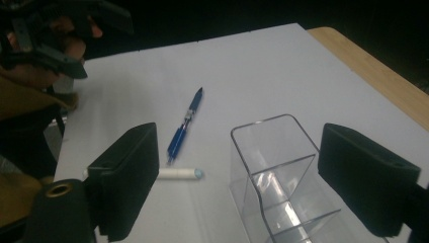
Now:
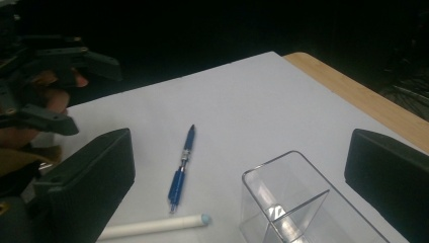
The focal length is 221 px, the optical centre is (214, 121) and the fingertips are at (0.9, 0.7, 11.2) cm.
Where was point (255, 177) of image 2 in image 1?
[244, 135]
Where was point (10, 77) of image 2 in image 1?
[29, 18]
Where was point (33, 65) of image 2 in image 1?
[52, 9]
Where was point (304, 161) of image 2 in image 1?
[296, 126]
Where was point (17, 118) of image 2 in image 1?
[33, 57]
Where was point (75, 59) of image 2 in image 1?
[91, 7]
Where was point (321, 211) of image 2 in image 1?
[308, 175]
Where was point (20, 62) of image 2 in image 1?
[39, 4]
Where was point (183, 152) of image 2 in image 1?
[188, 111]
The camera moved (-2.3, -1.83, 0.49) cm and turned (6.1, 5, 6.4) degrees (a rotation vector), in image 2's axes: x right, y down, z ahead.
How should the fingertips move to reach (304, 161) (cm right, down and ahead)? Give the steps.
Match in image 1: (296, 126)
Lens distortion: small
Corrected for the turn = (296, 126) rotated by (-6.1, -5, -6.4) degrees = (276, 141)
Shift in x = 276 - 304 = -28 px
Pixels from centre = 276 - 214 = 62 px
Depth = (focal length * move right - pixels from centre * move ahead) / shift = (221 * (-2.3) - 62 * 0.49) / (-28) = (-508.3 - 30.38) / (-28) = -538.68 / (-28) = 19.2 cm
Right of the camera = (x - centre x) * depth / focal length = (304 - 214) * 19.2 / 221 = 7.8 cm
Down from the camera = (y - centre y) * depth / focal length = (161 - 121) * 19.2 / 221 = 3.5 cm
From the fingertips = (right, down, depth) - fingertips = (7.8, 3.5, 19.2) - (0.9, 0.7, 11.2) = (6.9, 2.8, 8.0) cm
Between the fingers? no
